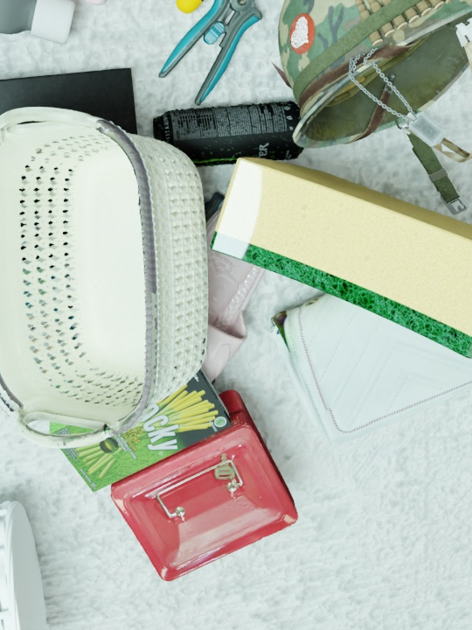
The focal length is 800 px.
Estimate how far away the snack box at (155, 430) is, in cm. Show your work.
Edge pixels: (79, 474), (218, 395)
Real size ≈ 14.9 cm
Size in the image = √((218 − 79)² + (474 − 395)²) = 160 px
Depth = focal length × real size / size in the image = 800 × 14.9 / 160 = 74.5 cm
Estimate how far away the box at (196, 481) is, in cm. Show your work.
Edge pixels: (127, 524), (268, 450)
Real size ≈ 16.2 cm
Size in the image = √((268 − 127)² + (524 − 450)²) = 159 px
Depth = focal length × real size / size in the image = 800 × 16.2 / 159 = 81.5 cm
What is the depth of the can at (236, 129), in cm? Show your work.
Edge pixels: (153, 136), (297, 124)
Real size ≈ 13.2 cm
Size in the image = √((297 − 153)² + (136 − 124)²) = 144 px
Depth = focal length × real size / size in the image = 800 × 13.2 / 144 = 73.3 cm
